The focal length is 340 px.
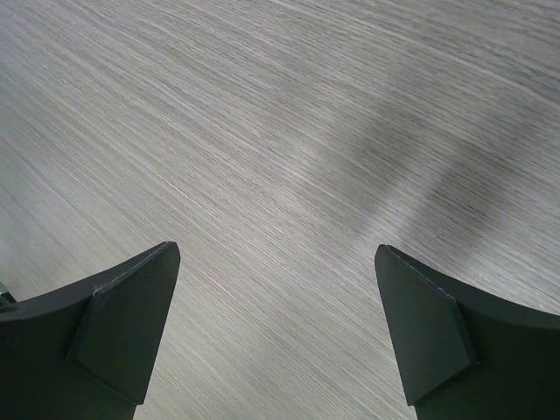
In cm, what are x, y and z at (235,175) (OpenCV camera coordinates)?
(-3.4, -2.6, 25.7)

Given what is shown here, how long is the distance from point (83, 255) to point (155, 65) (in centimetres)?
23.3

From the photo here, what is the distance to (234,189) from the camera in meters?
0.26

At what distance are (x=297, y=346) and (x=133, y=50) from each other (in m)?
0.27

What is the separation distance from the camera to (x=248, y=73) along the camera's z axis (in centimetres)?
23.5

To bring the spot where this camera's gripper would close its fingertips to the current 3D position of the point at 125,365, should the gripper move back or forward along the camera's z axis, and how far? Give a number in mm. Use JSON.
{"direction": "back", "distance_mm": 49}

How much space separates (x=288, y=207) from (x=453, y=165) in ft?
0.35

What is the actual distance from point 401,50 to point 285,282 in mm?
168

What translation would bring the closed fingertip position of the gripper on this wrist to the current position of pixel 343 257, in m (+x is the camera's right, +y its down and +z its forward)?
(0.044, 0.014, 0.078)

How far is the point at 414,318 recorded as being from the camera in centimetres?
10.7

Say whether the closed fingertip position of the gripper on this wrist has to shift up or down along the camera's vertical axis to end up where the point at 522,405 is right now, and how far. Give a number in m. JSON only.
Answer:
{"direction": "down", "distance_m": 0.019}

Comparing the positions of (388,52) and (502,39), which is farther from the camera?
(388,52)

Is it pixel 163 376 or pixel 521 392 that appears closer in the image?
pixel 521 392

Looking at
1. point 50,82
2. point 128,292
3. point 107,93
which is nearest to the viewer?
point 128,292

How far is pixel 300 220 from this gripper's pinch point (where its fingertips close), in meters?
0.09

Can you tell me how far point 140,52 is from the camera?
280 mm

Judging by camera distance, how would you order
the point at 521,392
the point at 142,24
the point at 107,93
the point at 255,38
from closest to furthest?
the point at 521,392
the point at 255,38
the point at 142,24
the point at 107,93

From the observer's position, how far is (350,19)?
195 mm

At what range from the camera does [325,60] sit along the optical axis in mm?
207

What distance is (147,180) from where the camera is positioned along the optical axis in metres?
0.31

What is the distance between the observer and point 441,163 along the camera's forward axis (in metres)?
0.19

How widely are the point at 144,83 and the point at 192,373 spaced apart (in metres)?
0.27

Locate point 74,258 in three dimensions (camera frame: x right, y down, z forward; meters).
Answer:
(-0.238, 0.056, 0.392)

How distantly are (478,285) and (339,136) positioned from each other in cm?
11.7

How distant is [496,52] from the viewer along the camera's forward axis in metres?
0.17

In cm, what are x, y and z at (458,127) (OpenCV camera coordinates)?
(9.3, -4.3, 18.0)

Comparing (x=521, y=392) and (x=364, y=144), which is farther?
(x=364, y=144)
